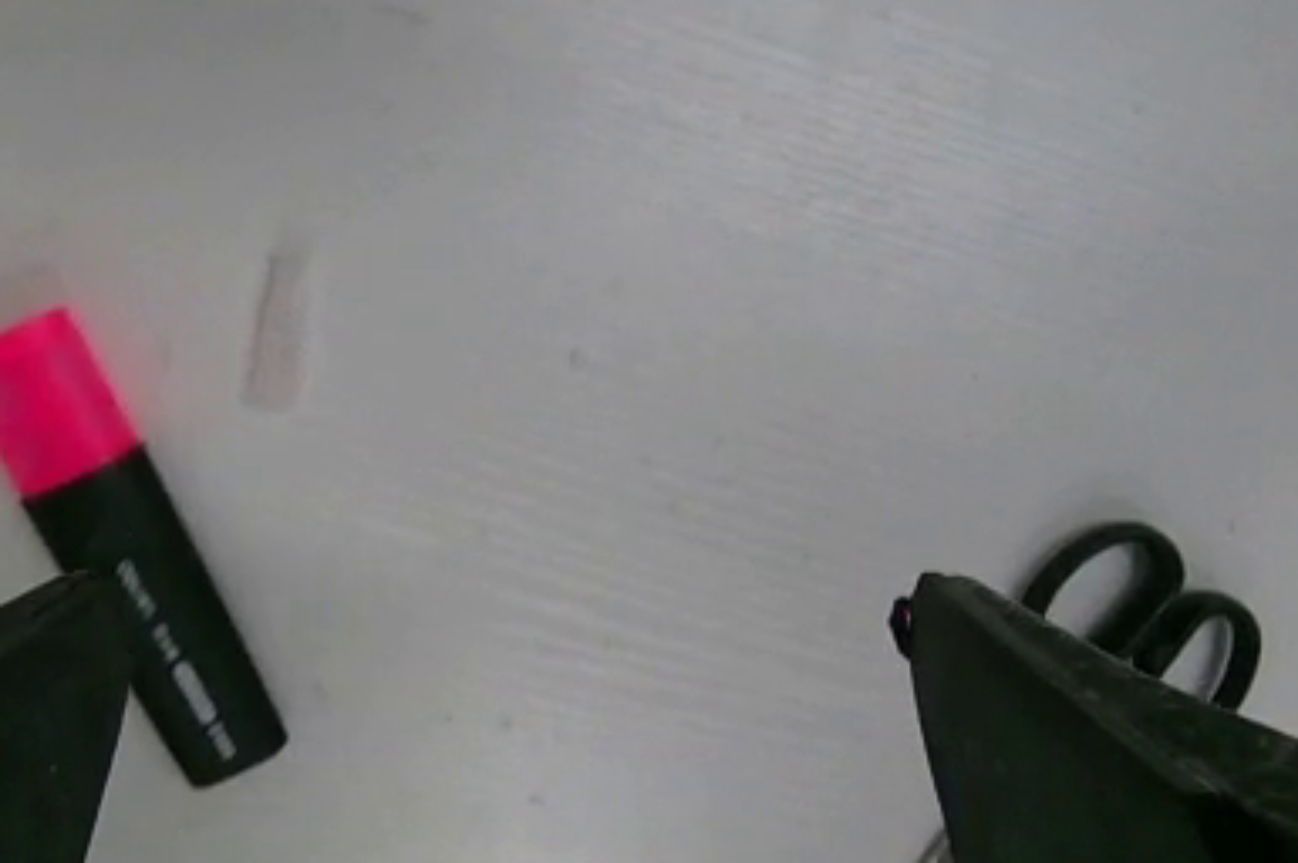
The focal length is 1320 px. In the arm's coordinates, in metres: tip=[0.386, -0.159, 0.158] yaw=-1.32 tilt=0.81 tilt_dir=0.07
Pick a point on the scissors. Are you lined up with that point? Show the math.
Scissors: pixel (1147, 625)
Spot straight below the gripper: (421, 469)
Error right in the image ≈ 0.174 m
Error up in the image ≈ -0.042 m
Image right, in the arm's axes = (cos(yaw), sin(yaw)) = (cos(-1.32), sin(-1.32)) = (0.248, -0.969)
Image up, in the arm's axes = (-sin(yaw), cos(yaw)) = (0.969, 0.248)
Move = error right · image right + error up · image up = 0.174 · (0.248, -0.969) + (-0.042) · (0.969, 0.248) = (0.002, -0.179) m
New position = tip + move = (0.386, -0.159) + (0.002, -0.179) = (0.388, -0.338) m
Distance to move = √(0.002² + (-0.179)²) = 0.179 m
Lined up (within 0.02 m)? 0.179 ≥ 0.02, so no
